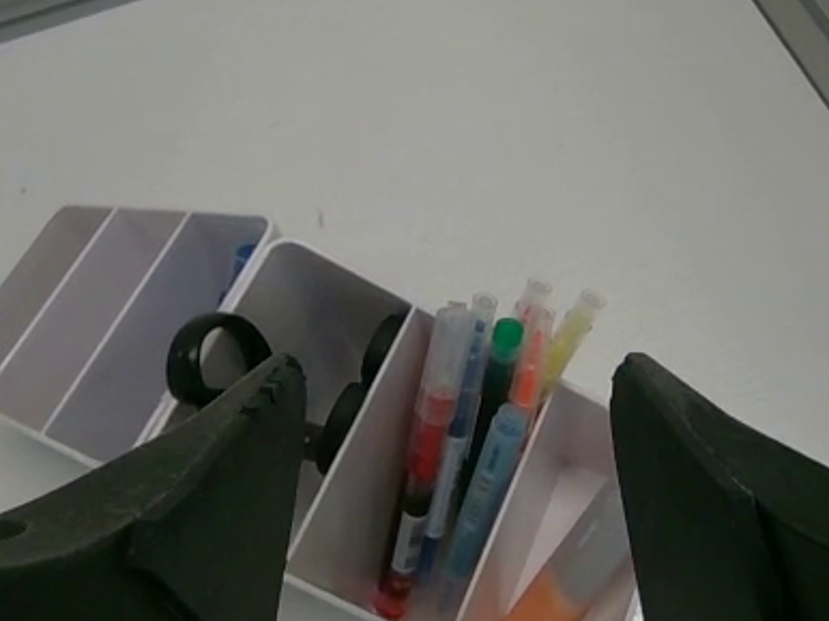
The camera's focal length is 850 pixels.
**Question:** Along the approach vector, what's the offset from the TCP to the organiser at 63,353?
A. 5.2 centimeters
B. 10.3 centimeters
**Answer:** B. 10.3 centimeters

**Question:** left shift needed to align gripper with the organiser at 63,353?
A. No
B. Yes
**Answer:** B. Yes

